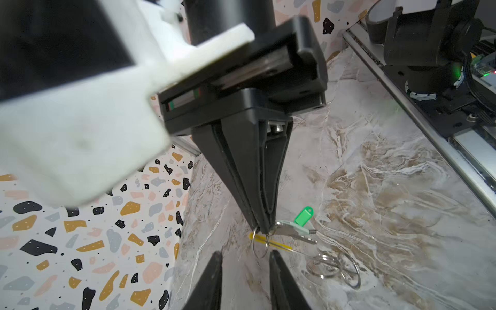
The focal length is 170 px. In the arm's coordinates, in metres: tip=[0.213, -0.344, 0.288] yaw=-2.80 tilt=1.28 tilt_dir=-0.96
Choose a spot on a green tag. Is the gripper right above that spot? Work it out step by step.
Green tag: pixel (303, 216)
Where the gripper would land: (366, 298)
Gap right in the picture ~ -0.060 m
Gap up in the picture ~ 0.135 m
Picture right, in the arm's axes = (cos(yaw), sin(yaw)) = (cos(-2.80), sin(-2.80)) = (-0.942, -0.335)
Picture up, in the arm's axes = (-sin(yaw), cos(yaw)) = (0.335, -0.942)
Move = gap right * picture right + gap up * picture up = -0.060 * (-0.942, -0.335) + 0.135 * (0.335, -0.942) = (0.102, -0.107) m
Goal = tip + move = (0.213, -0.344) + (0.102, -0.107) = (0.315, -0.451) m
Distance to move = sqrt(0.102**2 + (-0.107)**2) = 0.148 m
Lined up (within 0.02 m)? 0.148 >= 0.02, so no
